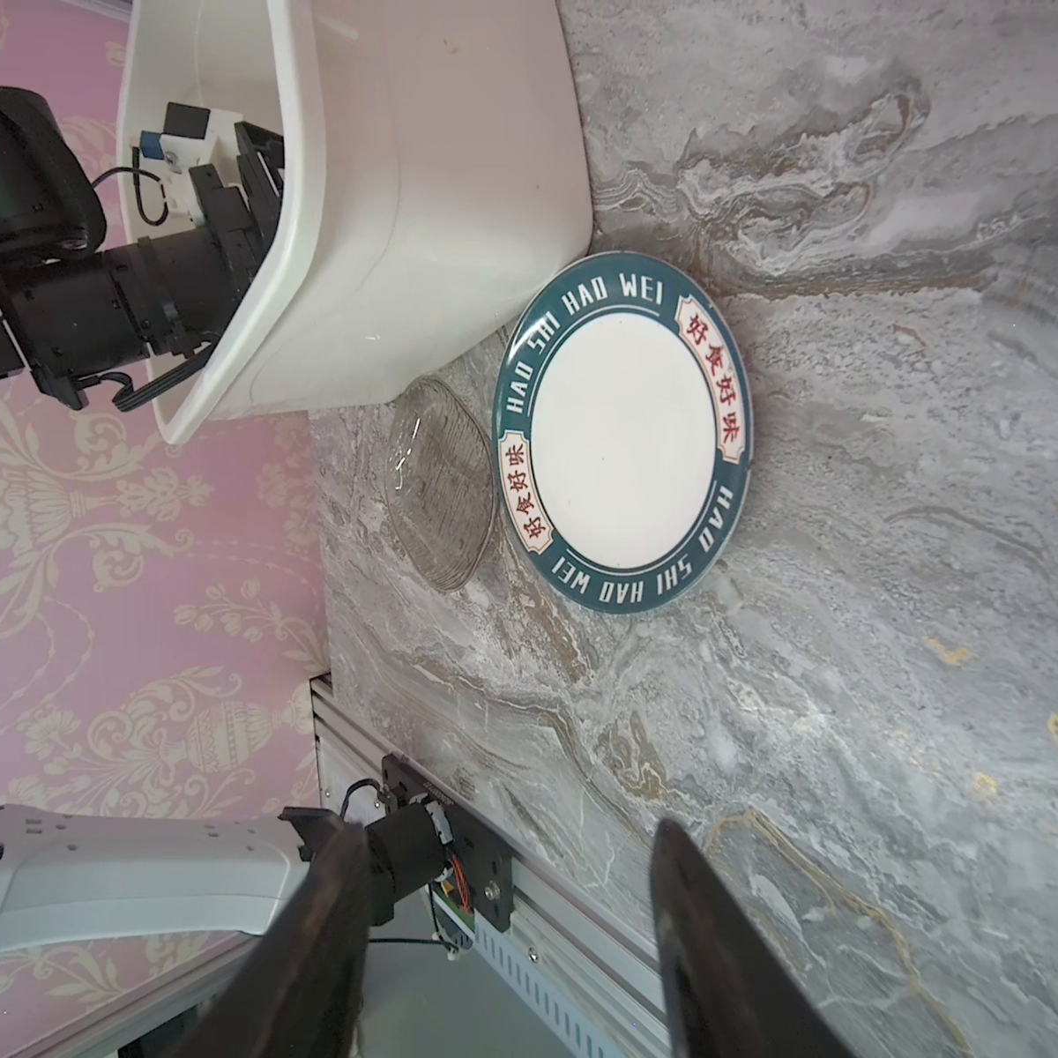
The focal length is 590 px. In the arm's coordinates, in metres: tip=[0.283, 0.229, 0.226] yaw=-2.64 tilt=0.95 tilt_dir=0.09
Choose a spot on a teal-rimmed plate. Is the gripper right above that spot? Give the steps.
Teal-rimmed plate: pixel (621, 387)
Where the gripper would land: (940, 605)
Gap right in the image ~ -0.153 m
Gap up in the image ~ 0.084 m
Image right, in the arm's axes = (cos(yaw), sin(yaw)) = (cos(-2.64), sin(-2.64)) = (-0.877, -0.481)
Image up, in the arm's axes = (-sin(yaw), cos(yaw)) = (0.481, -0.877)
Move = gap right * image right + gap up * image up = -0.153 * (-0.877, -0.481) + 0.084 * (0.481, -0.877) = (0.175, 0.000) m
New position = tip + move = (0.283, 0.229) + (0.175, 0.000) = (0.458, 0.229) m
Length of the move = sqrt(0.175**2 + 0.000**2) = 0.175 m
Lined up (within 0.02 m)? 0.175 >= 0.02, so no
